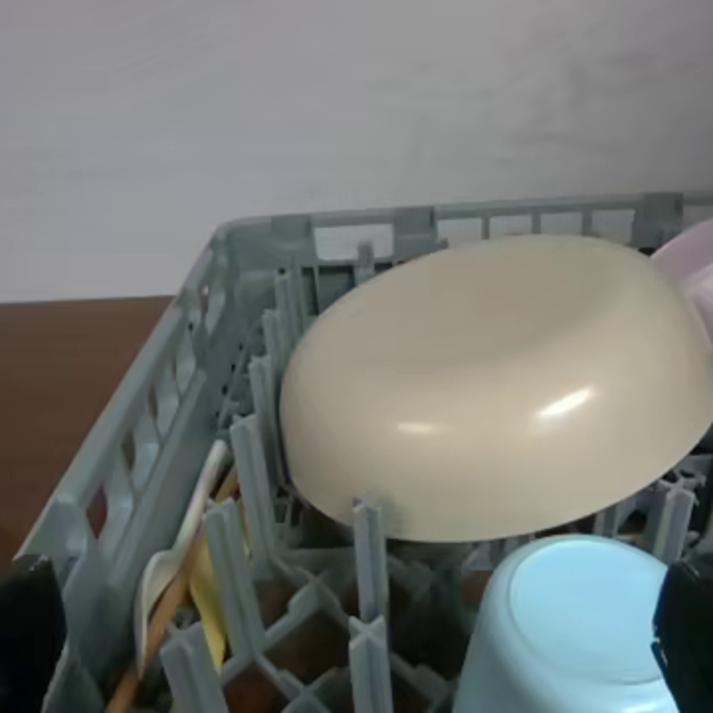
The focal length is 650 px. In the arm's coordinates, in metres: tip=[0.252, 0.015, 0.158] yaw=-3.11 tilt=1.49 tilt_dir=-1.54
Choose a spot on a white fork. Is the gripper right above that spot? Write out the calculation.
White fork: pixel (155, 589)
Going straight down, the gripper lands: below the image
Error right in the image ≈ -0.098 m
Error up in the image ≈ 0.125 m
Image right, in the arm's axes = (cos(yaw), sin(yaw)) = (cos(-3.11), sin(-3.11)) = (-1.000, -0.032)
Image up, in the arm's axes = (-sin(yaw), cos(yaw)) = (0.032, -1.000)
Move = error right × image right + error up × image up = -0.098 × (-1.000, -0.032) + 0.125 × (0.032, -1.000) = (0.102, -0.122) m
Target = tip + move = (0.252, 0.015) + (0.102, -0.122) = (0.354, -0.107) m
Length of the move = √(0.102² + (-0.122)²) = 0.159 m
Lined up (within 0.02 m)? 0.159 ≥ 0.02, so no
